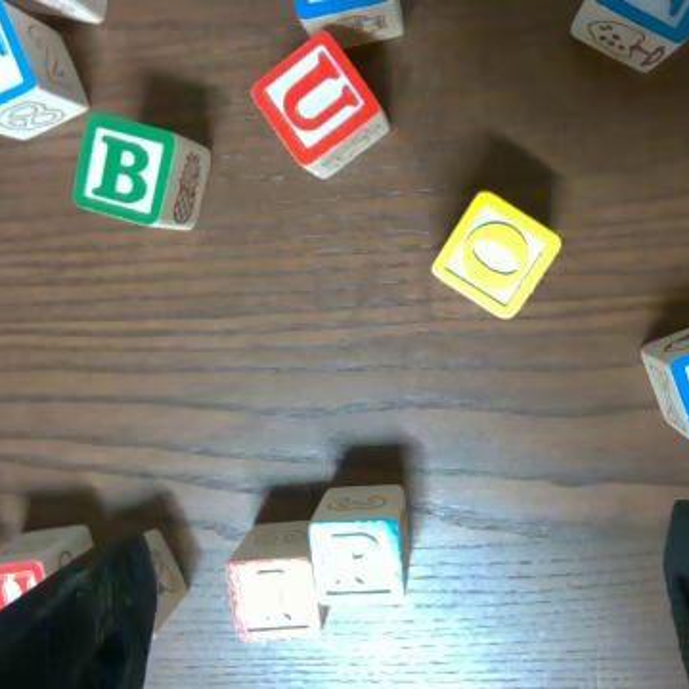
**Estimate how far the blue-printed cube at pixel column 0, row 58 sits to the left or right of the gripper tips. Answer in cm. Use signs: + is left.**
12.4

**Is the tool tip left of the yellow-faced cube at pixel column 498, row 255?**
yep

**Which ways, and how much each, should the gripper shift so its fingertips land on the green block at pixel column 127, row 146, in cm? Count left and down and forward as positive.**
8.4, -4.6, 12.9

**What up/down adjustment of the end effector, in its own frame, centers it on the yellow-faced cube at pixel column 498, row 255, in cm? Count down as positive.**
-1.7

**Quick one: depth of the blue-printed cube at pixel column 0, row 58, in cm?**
19.3

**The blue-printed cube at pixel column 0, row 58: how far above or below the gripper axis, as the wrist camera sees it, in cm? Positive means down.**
-7.2

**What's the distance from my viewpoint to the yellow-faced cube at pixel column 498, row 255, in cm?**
18.8

